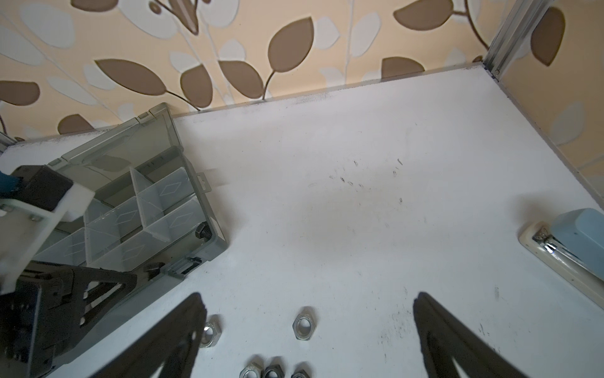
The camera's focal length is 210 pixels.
Distance of the spot at pixel (424, 215) from the lens? No need to be exact.
=> ~12 inches
What's the camera's distance to the spot at pixel (433, 285)? No need to be exact.
=> ~10 inches
Could you work out the distance between the spot at pixel (428, 15) and the spot at pixel (424, 138)? No need to be exact.
=> ~9 inches
In terms of distance to the camera, which is greater: the spot at pixel (110, 67) or the spot at pixel (424, 138)?
=> The spot at pixel (110, 67)
